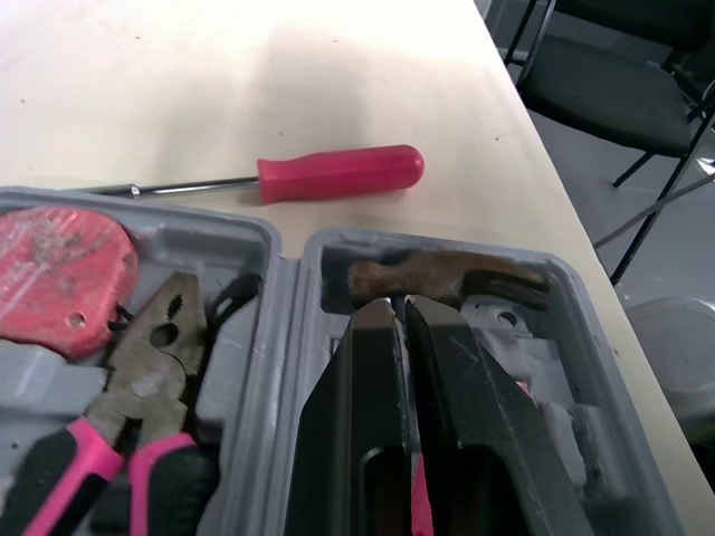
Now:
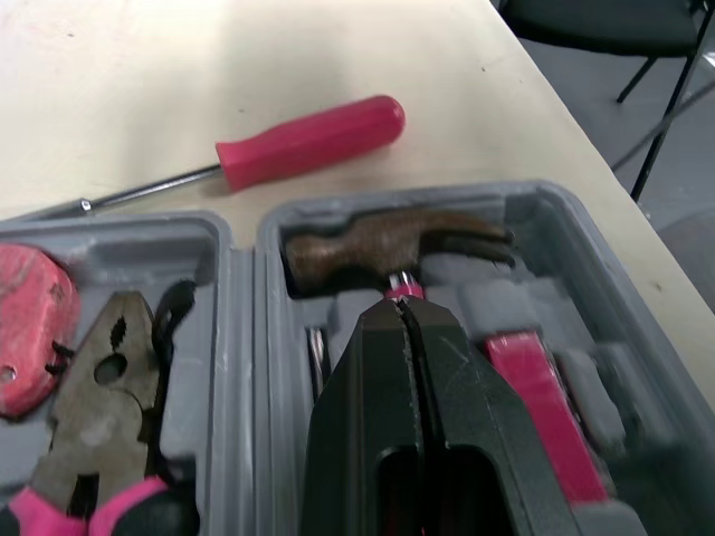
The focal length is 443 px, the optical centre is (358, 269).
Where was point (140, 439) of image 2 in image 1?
[180, 399]
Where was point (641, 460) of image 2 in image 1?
[596, 507]
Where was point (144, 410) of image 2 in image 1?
[188, 376]
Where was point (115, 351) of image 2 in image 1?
[170, 321]
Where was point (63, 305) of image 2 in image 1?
[129, 273]
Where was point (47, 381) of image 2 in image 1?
[106, 334]
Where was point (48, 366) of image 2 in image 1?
[109, 322]
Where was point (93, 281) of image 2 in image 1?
[152, 258]
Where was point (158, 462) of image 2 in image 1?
[190, 422]
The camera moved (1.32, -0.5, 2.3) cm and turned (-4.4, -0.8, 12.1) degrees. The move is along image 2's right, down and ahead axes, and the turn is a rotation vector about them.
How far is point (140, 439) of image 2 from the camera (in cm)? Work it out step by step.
In image 1: (180, 399)
Lens distortion: small
Without the rotation = (180, 399) rotated by (4.4, 0.8, -12.1) degrees = (218, 395)
Disparity in x = 218 - 140 = 78 px
Pixels from centre = 218 - 358 = -140 px
Depth = (focal length × move right - pixels from centre × move ahead) / disparity = (443 × 1.32 - (-140) × 2.3) / 78 = (584.76 - (-322)) / 78 = 906.76 / 78 = 11.6 cm
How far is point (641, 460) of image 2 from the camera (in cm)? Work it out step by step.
In image 1: (596, 507)
Lens distortion: small
Without the rotation = (596, 507) rotated by (4.4, 0.8, -12.1) degrees = (636, 413)
Disparity in y = 413 - 460 = -47 px
Pixels from centre = 413 - 269 = 144 px
Depth = (focal length × move down - pixels from centre × move ahead) / disparity = (443 × (-0.5) - 144 × 2.3) / (-47) = (-221.5 - 331.2) / (-47) = -552.7 / (-47) = 11.8 cm
